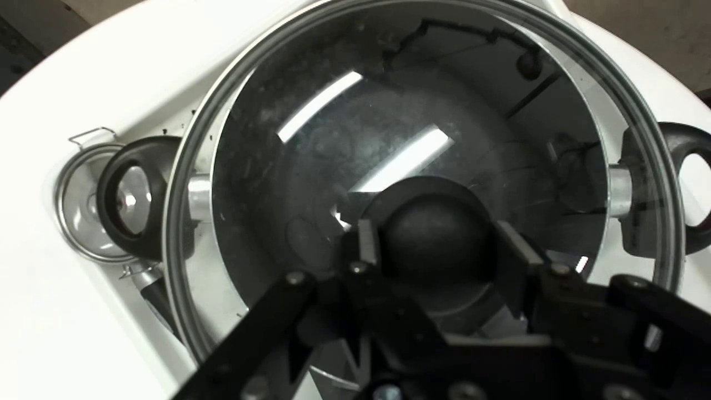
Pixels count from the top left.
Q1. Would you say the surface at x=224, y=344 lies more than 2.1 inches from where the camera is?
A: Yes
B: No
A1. A

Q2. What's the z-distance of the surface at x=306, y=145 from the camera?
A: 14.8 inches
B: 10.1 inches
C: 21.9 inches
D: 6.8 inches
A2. B

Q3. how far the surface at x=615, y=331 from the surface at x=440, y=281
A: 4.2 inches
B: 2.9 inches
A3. B

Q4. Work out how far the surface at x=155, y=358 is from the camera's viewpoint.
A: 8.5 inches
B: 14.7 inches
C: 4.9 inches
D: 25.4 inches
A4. B

